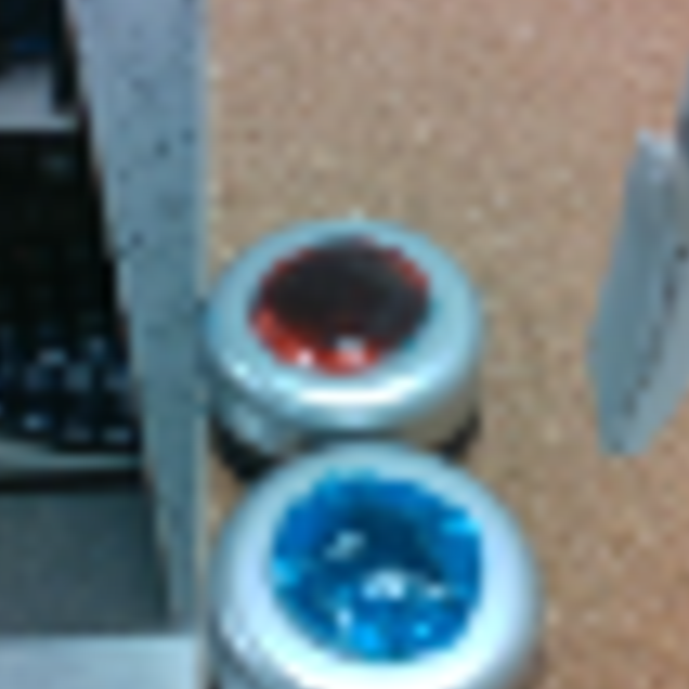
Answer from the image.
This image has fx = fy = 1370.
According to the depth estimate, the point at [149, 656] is 78 centimetres from the camera.
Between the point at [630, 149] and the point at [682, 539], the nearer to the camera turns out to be the point at [682, 539].
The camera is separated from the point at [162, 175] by 124 centimetres.
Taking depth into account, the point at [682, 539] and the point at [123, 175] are 98 centimetres apart.
